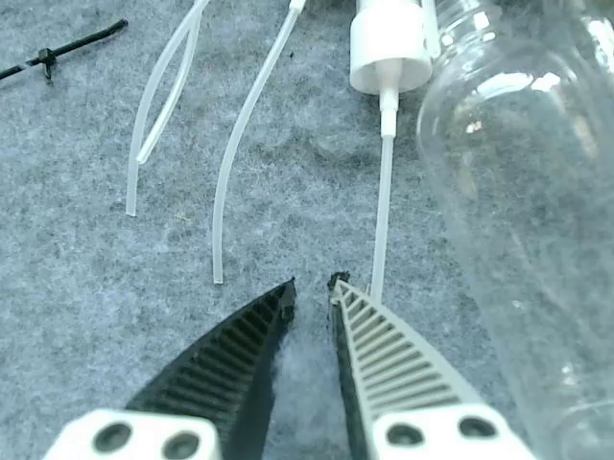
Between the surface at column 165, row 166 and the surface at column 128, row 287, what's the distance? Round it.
2 inches.
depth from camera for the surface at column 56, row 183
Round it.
6 inches.
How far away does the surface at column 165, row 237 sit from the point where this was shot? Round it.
6 inches.
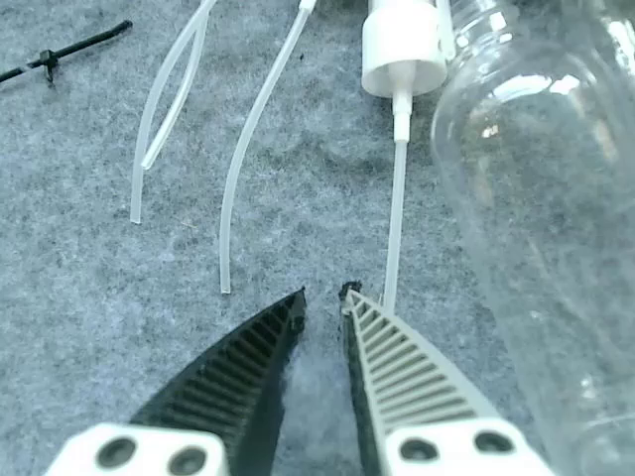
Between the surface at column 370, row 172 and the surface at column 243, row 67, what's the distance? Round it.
2 inches.
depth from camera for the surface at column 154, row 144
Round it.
6 inches.
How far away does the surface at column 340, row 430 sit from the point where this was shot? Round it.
5 inches.
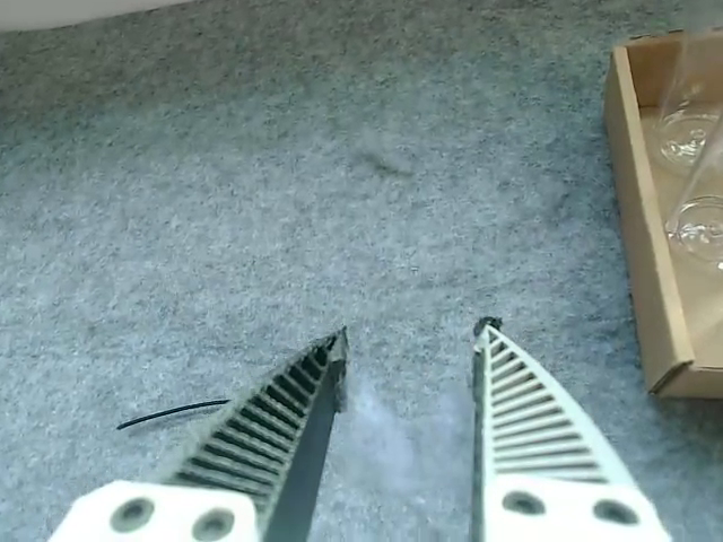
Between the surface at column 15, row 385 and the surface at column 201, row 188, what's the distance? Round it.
6 inches.
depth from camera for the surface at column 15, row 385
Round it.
11 inches.
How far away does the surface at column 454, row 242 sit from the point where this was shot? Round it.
10 inches.
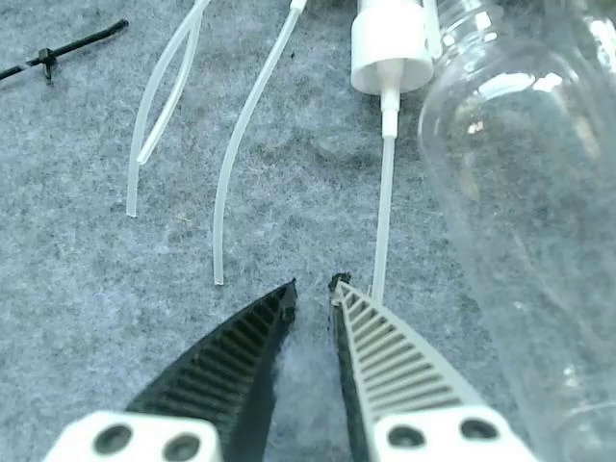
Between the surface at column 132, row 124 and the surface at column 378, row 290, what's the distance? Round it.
4 inches.
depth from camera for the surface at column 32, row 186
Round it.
6 inches.
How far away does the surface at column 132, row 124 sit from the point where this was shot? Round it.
6 inches.
